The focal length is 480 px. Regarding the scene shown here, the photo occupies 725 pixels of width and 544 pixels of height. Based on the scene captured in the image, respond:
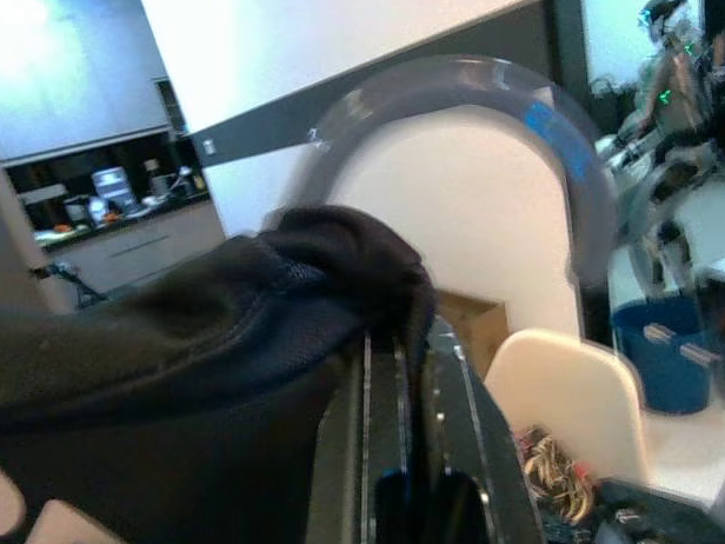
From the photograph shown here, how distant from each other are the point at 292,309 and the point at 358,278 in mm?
14

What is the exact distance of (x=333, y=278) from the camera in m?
0.09

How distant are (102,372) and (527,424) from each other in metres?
0.81

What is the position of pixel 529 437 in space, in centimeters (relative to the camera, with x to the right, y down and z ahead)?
(27.4, 27.3, 77.9)

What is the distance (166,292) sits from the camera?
0.311 ft

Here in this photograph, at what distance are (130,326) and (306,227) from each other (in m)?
0.04

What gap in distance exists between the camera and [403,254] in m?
0.09

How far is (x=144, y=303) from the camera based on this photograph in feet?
0.31

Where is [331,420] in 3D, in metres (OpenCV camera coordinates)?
(-0.005, 0.023, 0.072)

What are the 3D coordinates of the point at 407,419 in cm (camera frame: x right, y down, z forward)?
(0.7, 2.2, 7.1)

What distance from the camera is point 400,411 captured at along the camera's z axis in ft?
0.23

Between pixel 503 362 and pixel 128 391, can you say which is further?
pixel 503 362

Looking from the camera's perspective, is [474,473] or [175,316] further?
[175,316]

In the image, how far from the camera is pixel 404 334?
0.267 ft

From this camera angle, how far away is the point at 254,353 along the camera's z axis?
3.46 inches

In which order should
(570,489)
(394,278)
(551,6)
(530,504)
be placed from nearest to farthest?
(530,504), (394,278), (570,489), (551,6)

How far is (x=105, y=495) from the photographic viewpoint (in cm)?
10.2

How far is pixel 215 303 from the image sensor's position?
91 millimetres

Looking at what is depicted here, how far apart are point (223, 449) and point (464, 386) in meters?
0.06

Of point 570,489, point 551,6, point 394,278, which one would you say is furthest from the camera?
point 551,6

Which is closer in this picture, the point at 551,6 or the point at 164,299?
the point at 164,299

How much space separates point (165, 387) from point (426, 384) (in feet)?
0.15
